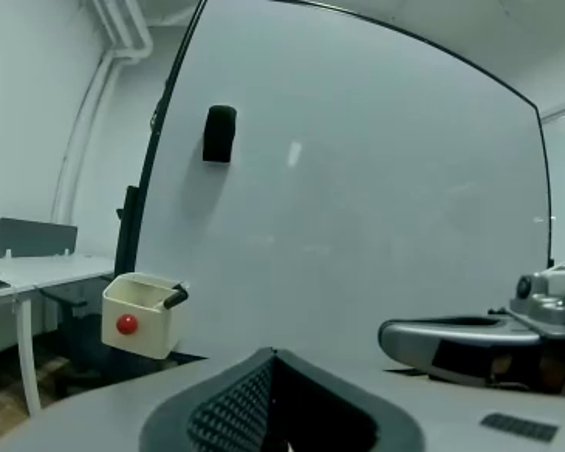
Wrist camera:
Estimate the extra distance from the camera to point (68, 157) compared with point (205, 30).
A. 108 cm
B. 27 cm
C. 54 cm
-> A
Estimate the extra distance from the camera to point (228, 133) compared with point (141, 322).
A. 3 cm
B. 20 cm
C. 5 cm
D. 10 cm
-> D
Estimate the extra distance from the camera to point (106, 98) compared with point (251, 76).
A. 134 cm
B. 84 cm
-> A
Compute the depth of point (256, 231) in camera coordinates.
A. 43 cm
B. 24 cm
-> A
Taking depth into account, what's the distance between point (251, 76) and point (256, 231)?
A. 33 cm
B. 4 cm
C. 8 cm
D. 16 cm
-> A
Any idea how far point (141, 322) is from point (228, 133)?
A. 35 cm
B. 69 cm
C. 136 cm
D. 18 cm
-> A
